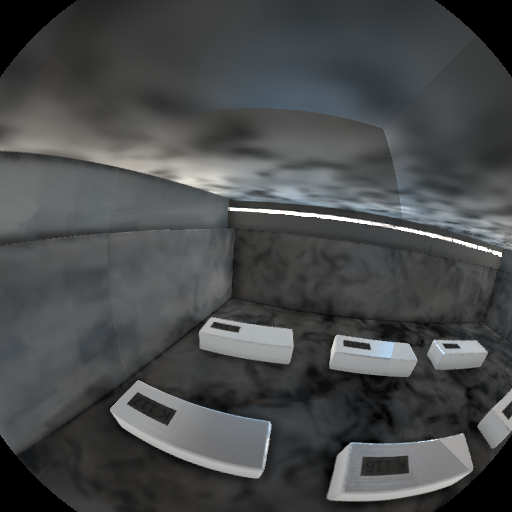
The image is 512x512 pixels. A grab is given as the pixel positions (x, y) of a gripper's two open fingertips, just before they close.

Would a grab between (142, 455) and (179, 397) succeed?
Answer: Yes

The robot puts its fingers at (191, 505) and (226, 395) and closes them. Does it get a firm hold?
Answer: Yes

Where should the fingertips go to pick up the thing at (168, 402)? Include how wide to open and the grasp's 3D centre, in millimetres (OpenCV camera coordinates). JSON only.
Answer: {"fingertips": [[169, 473], [206, 403]], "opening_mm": 53, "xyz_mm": [-35, 94, 62]}

